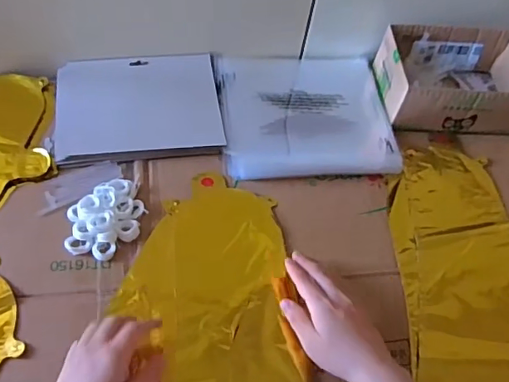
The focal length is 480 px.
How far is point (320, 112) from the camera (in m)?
0.625
